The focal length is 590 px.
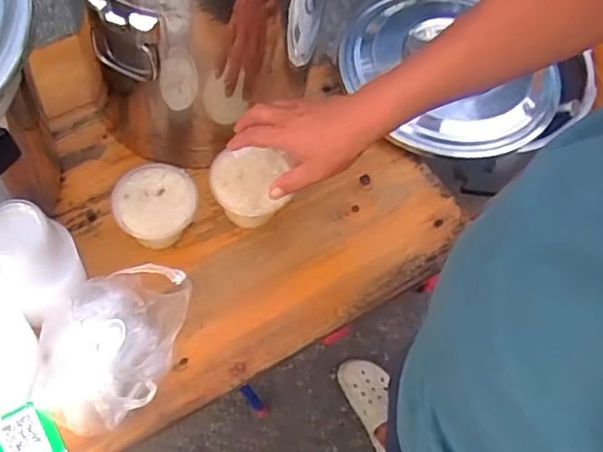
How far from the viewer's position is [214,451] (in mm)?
1379

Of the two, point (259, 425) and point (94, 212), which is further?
point (259, 425)

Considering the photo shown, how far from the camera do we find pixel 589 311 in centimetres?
35.0

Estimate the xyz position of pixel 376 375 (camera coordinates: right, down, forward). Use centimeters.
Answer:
(16.4, 35.9, 147.8)

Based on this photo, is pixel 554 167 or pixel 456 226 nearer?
pixel 554 167

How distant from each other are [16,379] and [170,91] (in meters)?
0.399

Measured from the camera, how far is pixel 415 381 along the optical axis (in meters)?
0.551

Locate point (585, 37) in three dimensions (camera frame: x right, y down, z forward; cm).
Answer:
(22.3, -15.3, 56.2)

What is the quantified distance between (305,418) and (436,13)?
0.940m

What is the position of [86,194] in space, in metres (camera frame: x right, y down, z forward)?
(-0.314, -0.046, 0.822)

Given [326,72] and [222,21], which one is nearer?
[222,21]

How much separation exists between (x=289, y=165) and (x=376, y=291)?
19.9 cm

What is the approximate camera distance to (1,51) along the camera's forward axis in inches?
20.53

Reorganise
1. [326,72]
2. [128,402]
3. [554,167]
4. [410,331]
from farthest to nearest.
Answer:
[410,331]
[326,72]
[128,402]
[554,167]

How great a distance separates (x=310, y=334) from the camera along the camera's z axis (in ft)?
2.519

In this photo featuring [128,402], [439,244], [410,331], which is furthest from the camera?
[410,331]

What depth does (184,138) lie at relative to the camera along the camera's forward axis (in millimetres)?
848

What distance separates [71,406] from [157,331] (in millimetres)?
132

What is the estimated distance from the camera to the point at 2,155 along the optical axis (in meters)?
0.468

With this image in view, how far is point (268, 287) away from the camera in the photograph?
0.790 m

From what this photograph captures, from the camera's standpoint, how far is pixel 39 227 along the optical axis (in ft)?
2.026

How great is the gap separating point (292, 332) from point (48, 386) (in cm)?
30.8

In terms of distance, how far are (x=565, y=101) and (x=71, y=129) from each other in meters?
0.731
